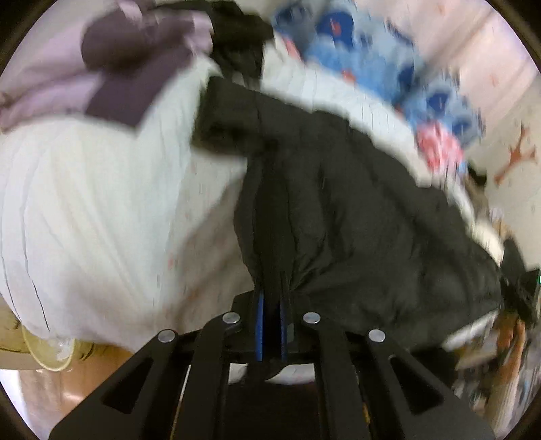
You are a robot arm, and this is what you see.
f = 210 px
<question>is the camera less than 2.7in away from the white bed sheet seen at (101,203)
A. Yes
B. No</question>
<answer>B</answer>
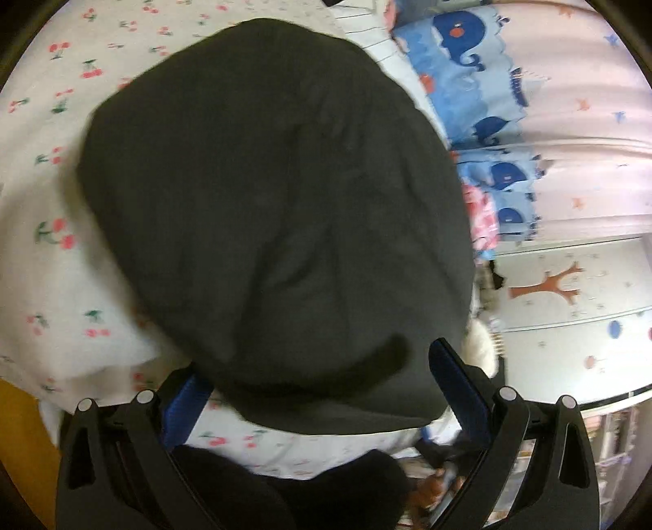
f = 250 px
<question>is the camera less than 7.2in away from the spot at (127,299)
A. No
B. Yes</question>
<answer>B</answer>
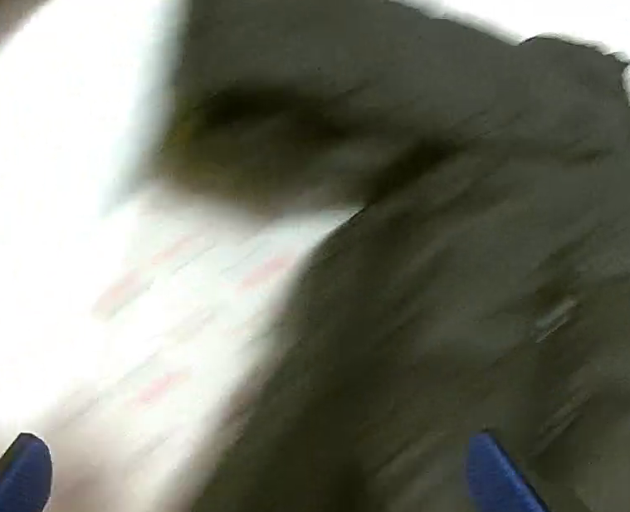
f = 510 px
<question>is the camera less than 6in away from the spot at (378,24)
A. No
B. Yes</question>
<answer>A</answer>
